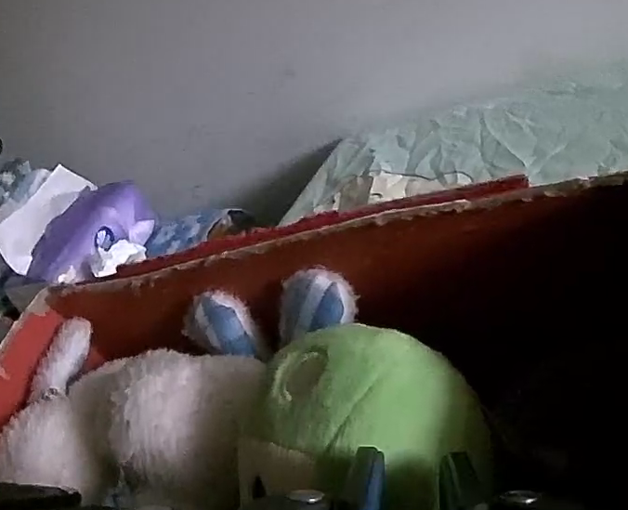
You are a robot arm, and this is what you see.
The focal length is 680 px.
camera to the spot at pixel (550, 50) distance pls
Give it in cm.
50.7
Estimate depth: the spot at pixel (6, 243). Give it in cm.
61.7
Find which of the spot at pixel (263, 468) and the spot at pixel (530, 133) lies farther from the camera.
spot at pixel (530, 133)
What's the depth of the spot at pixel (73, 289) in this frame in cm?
31.0
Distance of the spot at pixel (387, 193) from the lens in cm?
49.8
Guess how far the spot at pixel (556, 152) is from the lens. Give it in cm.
44.9
